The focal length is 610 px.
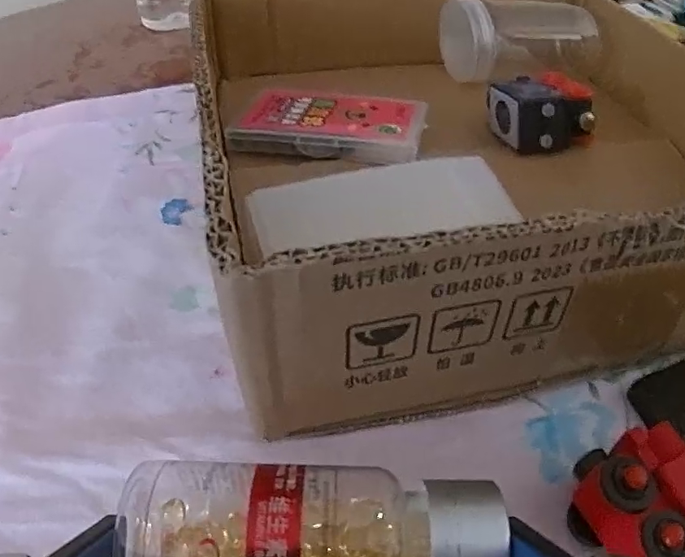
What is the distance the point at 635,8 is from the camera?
54.7 centimetres

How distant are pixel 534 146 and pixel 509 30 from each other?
9.4cm

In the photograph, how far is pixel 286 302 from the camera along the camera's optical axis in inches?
5.58

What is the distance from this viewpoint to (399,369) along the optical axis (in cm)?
17.3

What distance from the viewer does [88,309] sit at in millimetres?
224

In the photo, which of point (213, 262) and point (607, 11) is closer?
point (213, 262)

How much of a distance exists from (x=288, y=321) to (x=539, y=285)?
6.9cm

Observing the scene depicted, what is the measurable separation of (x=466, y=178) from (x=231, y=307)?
0.097 m

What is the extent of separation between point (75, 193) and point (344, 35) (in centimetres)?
18.1

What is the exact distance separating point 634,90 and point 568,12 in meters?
0.062

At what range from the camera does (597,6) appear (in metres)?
0.340

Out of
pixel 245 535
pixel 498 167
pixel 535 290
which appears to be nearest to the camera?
pixel 245 535

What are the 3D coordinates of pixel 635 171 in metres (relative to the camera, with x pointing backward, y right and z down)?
(-0.279, 0.148, -0.059)

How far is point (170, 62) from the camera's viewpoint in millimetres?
401

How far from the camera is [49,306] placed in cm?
22.4

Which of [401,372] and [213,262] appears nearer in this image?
[213,262]

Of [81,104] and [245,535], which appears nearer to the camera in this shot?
[245,535]

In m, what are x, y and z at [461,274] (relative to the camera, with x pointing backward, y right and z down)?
(-0.150, 0.030, -0.001)

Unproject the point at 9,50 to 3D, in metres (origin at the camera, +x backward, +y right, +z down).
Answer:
(-0.455, -0.289, -0.216)

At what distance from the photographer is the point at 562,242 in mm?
151

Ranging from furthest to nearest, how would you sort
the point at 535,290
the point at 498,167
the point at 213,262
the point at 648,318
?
1. the point at 498,167
2. the point at 648,318
3. the point at 535,290
4. the point at 213,262

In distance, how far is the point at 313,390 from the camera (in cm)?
17.0

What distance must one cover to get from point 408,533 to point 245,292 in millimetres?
64
